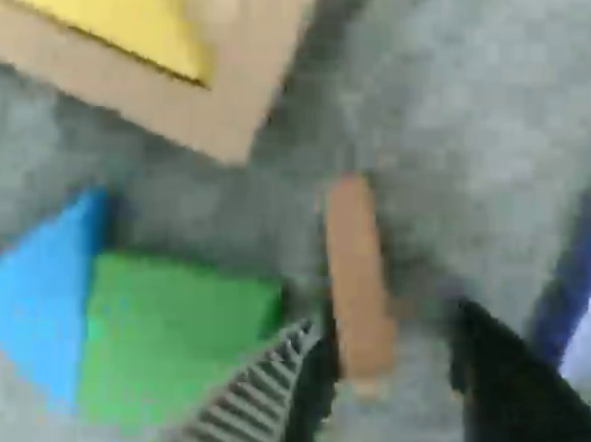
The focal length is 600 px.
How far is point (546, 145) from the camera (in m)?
0.09
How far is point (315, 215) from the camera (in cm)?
9.7
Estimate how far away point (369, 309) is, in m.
0.09
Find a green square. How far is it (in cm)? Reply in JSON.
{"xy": [174, 327], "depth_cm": 10.2}
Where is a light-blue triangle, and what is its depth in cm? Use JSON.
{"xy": [29, 291], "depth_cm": 9.8}
